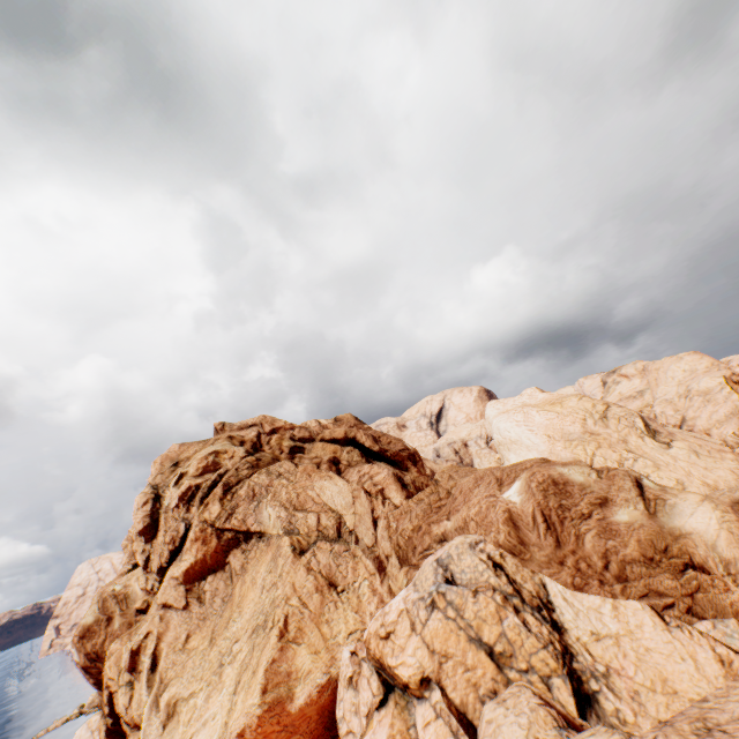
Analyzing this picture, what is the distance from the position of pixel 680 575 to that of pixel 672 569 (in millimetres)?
421

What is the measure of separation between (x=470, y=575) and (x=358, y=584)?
29.8 ft

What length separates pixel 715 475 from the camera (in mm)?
27312

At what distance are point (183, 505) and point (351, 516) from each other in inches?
552

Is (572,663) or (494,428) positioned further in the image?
(494,428)

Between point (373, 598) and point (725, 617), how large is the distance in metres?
20.3

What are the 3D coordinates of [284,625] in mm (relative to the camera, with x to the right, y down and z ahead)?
(-5480, 16515, 23859)

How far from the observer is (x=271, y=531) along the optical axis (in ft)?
97.9

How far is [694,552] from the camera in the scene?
2162 cm

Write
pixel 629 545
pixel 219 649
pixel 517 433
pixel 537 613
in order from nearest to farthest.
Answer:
pixel 537 613 < pixel 629 545 < pixel 219 649 < pixel 517 433

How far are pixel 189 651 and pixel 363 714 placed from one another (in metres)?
12.6

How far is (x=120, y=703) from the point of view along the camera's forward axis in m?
25.4

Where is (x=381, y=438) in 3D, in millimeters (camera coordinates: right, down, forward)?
(1644, 9314, 50094)

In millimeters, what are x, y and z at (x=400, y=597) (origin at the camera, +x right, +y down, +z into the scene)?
(1889, 14080, 22812)

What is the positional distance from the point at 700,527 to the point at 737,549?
1.75 m

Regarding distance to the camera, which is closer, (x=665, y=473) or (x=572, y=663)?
(x=572, y=663)

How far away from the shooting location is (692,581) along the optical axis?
20.7m

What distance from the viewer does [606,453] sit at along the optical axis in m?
31.1

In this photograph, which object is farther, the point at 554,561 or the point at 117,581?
the point at 117,581

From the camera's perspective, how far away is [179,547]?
29.5 meters

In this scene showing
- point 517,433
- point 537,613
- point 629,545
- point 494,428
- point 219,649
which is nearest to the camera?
point 537,613

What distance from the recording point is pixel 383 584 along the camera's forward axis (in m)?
27.5

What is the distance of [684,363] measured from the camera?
64.5 meters
